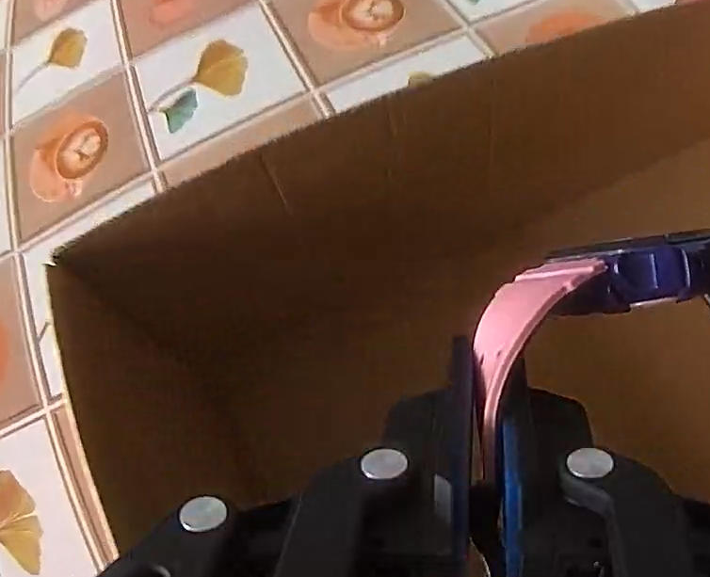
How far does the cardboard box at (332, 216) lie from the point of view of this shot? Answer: approx. 0.193 m
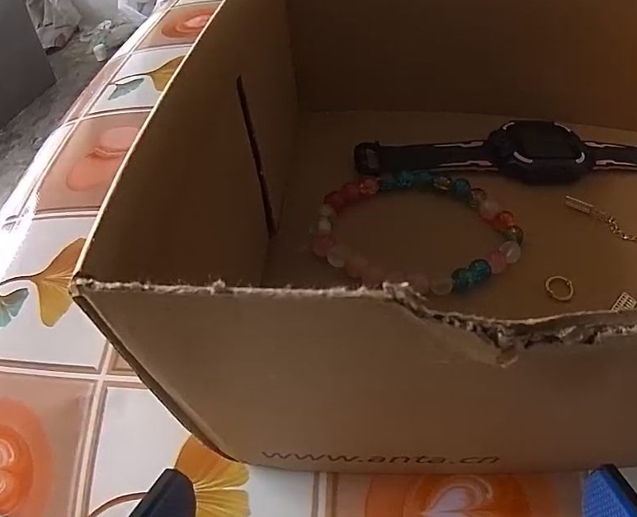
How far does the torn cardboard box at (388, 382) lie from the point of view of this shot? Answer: approx. 0.100 m
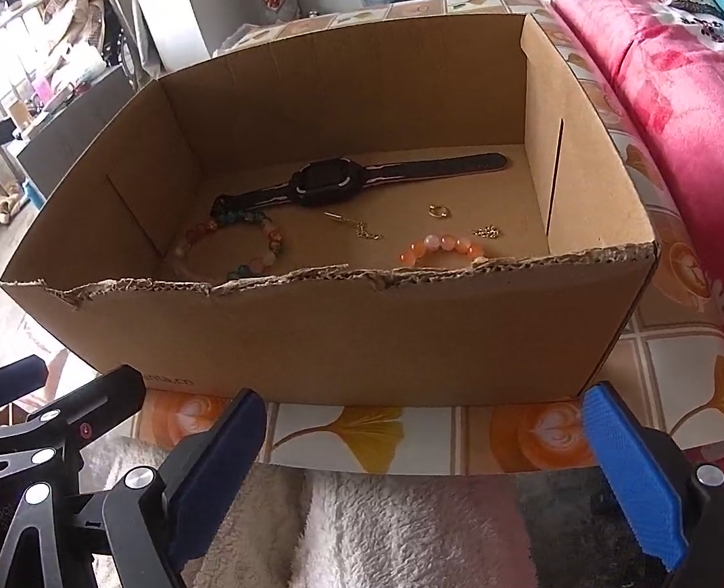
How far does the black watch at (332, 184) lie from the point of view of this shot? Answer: approx. 0.295 m
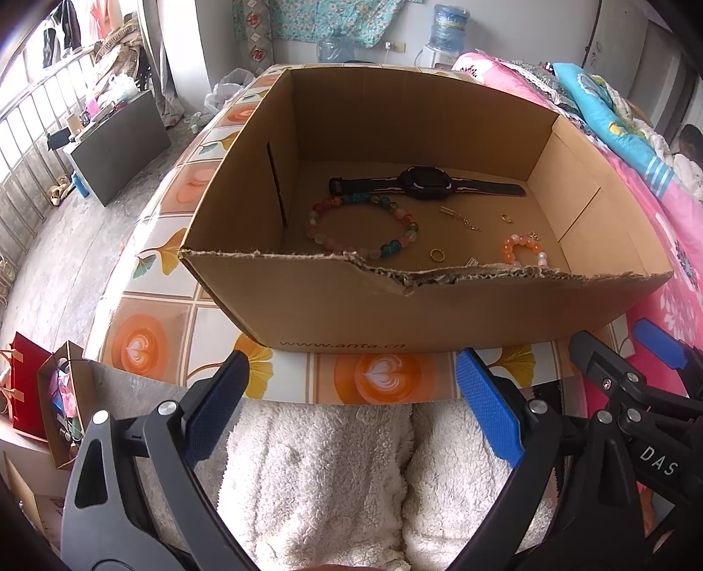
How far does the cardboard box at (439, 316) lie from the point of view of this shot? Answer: approx. 0.115 m
